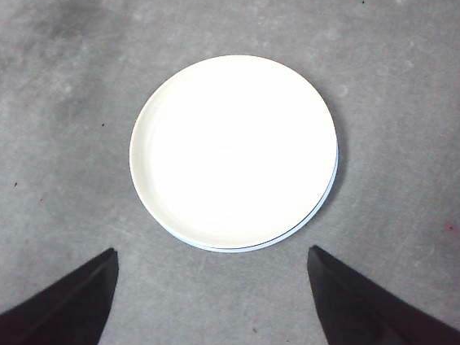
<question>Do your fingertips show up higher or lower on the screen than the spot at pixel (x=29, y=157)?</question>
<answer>Lower.</answer>
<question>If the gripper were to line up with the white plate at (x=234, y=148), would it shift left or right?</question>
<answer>right</answer>
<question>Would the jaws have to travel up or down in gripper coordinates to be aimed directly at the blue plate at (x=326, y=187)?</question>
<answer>down</answer>
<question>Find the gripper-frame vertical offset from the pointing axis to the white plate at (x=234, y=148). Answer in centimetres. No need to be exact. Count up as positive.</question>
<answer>-5</answer>
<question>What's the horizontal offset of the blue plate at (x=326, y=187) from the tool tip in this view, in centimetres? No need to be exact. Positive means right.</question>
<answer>+10</answer>
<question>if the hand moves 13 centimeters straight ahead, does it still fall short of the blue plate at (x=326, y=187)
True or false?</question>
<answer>True.</answer>
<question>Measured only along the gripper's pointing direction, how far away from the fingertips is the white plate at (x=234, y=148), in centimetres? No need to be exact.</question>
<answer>27</answer>
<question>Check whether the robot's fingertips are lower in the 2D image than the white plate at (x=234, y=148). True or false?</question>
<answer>True.</answer>
